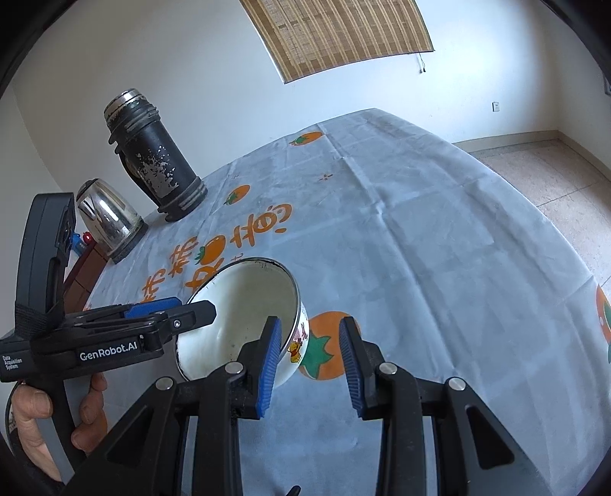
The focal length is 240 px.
Guess how far the spot at (x=251, y=355) is from the lens.
[A] 0.19 meters
[B] 0.40 meters
[C] 0.09 meters
[D] 0.85 meters
Answer:
[C]
What's the distance from my viewpoint to the spot at (x=146, y=199)?
[A] 0.83 meters
[B] 0.39 meters
[C] 1.76 meters
Answer:
[C]
Work out whether the spot at (x=483, y=155) or the spot at (x=133, y=121) is the more distant one.
[A] the spot at (x=483, y=155)
[B] the spot at (x=133, y=121)
Answer:
[A]
How far does the camera sit from the spot at (x=487, y=382)?
[A] 0.06 meters
[B] 0.10 meters
Answer:
[B]
Check: the spot at (x=460, y=147) nearer than 3.8 meters to camera?
[A] Yes
[B] No
Answer:
[A]
Estimate how far from the lens the spot at (x=268, y=99) is.
[A] 1.33 meters
[B] 2.08 meters
Answer:
[A]
